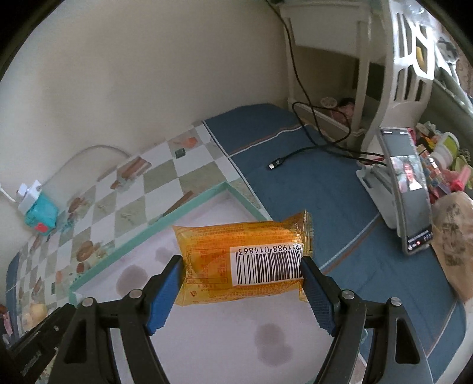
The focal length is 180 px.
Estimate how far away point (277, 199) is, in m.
0.234
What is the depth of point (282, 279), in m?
0.097
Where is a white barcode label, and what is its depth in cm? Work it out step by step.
Location: (241, 260)
Edge pixels: (230, 267), (300, 261)
Size in pixels = √((300 − 230)² + (267 − 261)²) = 70 px
Actual size ≈ 4.1 cm
Distance from the camera = focal length × actual size / size in pixels = 180 × 4.1 / 70 = 10.5 cm
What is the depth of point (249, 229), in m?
0.118
